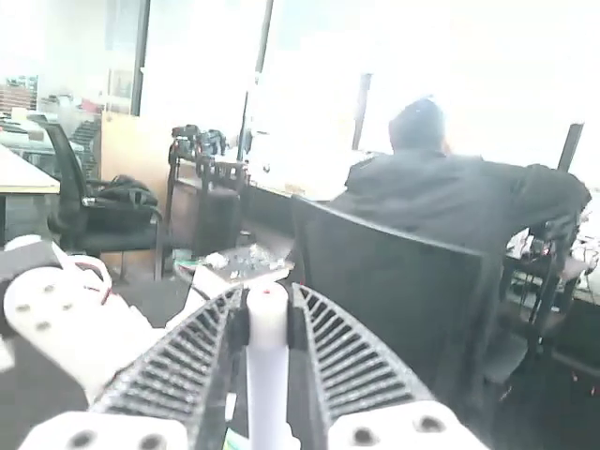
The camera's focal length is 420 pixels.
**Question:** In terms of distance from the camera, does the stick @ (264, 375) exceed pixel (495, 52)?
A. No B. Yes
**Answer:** A

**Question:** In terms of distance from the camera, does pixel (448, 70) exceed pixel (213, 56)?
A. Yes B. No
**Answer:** B

